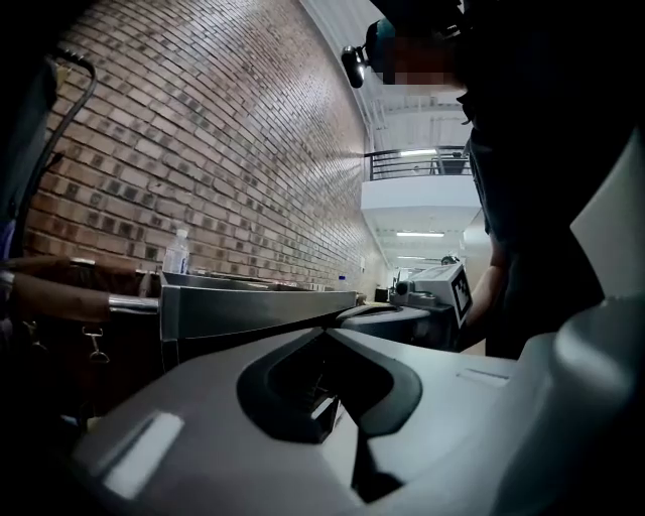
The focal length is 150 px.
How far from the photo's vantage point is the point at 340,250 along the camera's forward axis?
1925 millimetres

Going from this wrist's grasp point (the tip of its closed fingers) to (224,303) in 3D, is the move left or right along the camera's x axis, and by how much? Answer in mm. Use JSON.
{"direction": "left", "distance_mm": 169}

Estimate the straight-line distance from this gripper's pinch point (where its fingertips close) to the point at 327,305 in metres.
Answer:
0.426

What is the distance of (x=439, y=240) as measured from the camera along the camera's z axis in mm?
3557

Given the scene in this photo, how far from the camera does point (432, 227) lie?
9.648 ft

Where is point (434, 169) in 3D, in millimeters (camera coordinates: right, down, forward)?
(2208, -1705, 2346)

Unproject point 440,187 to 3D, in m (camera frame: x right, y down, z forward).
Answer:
(2.020, -1.171, 2.079)

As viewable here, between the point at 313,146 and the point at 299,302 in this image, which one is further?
the point at 313,146

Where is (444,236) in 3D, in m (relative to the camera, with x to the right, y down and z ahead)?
(3.133, -0.518, 3.260)

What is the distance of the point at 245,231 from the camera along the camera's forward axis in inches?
29.70

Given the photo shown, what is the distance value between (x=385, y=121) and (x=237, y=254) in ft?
16.587

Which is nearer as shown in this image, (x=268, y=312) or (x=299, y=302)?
(x=268, y=312)

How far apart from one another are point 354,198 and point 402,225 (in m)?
1.545

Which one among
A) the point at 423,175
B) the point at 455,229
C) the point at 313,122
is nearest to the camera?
the point at 313,122

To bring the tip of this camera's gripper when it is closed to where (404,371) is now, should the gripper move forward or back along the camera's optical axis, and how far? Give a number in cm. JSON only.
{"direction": "back", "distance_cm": 6.6}

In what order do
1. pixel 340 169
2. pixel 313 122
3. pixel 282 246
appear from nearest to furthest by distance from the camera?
pixel 282 246
pixel 313 122
pixel 340 169

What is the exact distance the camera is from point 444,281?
147 mm

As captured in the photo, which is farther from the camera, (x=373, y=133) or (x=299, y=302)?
(x=373, y=133)

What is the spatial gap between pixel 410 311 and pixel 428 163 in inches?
143.89

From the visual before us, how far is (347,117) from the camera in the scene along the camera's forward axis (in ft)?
6.917

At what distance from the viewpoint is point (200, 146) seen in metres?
0.476

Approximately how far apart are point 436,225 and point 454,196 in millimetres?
950

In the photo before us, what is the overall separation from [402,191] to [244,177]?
259.8cm

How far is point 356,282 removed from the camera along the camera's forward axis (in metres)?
2.697

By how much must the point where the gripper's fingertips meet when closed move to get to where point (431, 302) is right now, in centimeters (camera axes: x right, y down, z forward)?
(12.4, 0.2, 4.6)

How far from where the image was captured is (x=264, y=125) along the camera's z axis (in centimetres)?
76.2

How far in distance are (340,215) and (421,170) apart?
2.240 metres
